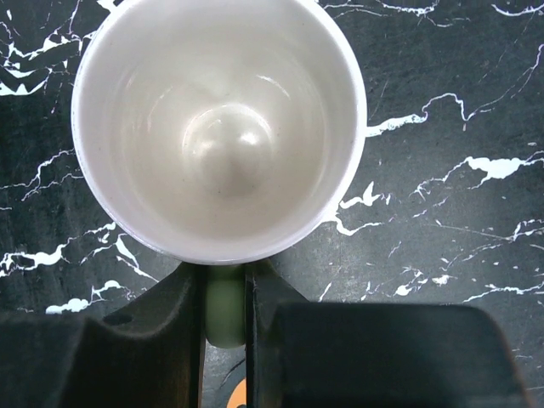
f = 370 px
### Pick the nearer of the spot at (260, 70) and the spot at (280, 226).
spot at (280, 226)

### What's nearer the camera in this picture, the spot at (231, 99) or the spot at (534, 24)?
spot at (231, 99)

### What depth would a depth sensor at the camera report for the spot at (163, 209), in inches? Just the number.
4.8

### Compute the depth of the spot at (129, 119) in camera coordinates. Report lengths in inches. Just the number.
4.5

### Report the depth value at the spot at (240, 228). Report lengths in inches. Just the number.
4.9

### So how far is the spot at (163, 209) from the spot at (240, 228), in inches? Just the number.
1.0

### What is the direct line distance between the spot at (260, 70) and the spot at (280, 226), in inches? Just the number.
2.3

